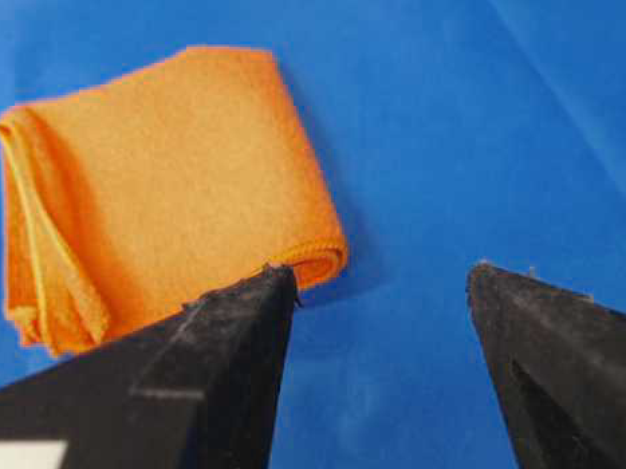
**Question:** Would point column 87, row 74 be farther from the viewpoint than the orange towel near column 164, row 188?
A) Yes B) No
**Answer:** A) Yes

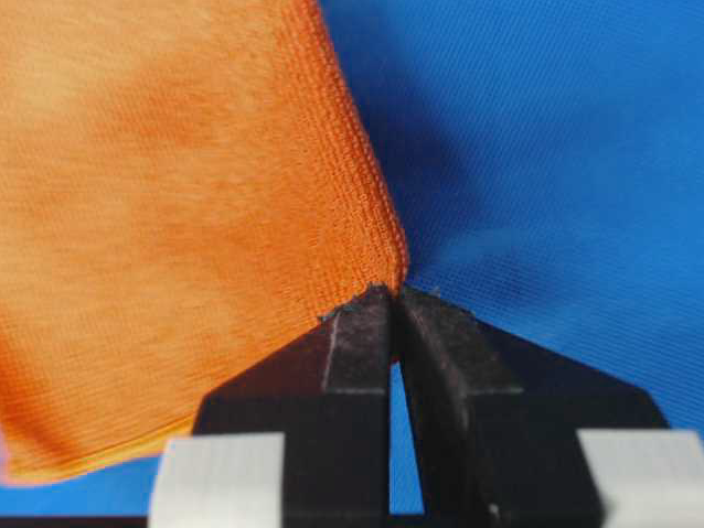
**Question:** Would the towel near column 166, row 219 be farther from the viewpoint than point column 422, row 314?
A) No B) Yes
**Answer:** B) Yes

